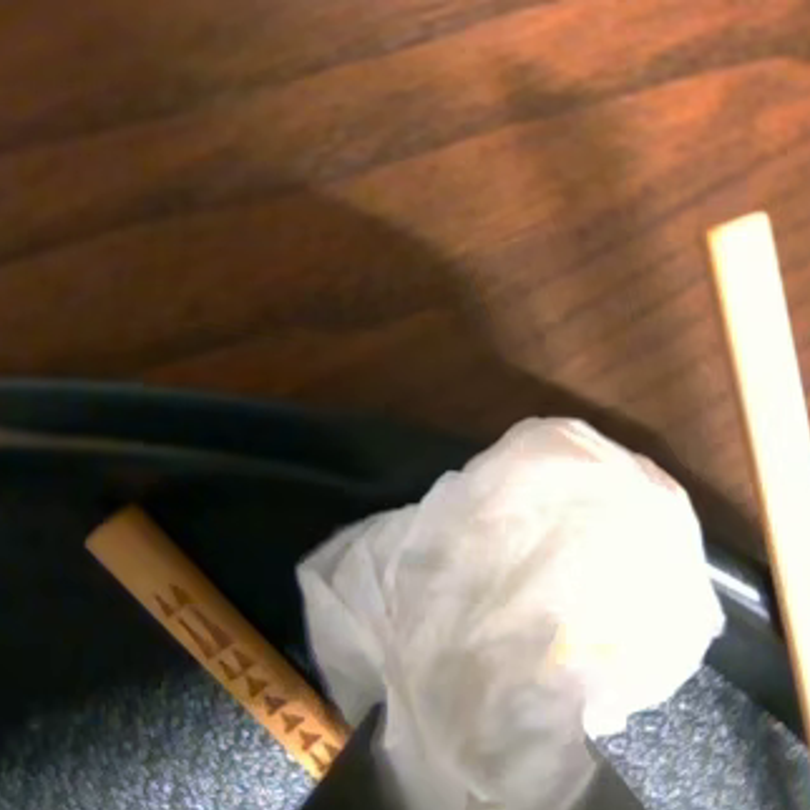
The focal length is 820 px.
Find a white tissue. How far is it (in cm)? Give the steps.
Location: (511, 607)
Opposite edges: (384, 739), (700, 548)
Size in the image = sqrt((700 - 384)^2 + (739 - 548)^2) = 369 px
Physical size ≈ 3.9 cm
Depth = focal length * physical size / size in the image = 820 * 3.9 / 369 = 8.7 cm
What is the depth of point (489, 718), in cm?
7.6
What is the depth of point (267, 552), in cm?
10.8
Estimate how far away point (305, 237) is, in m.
0.109
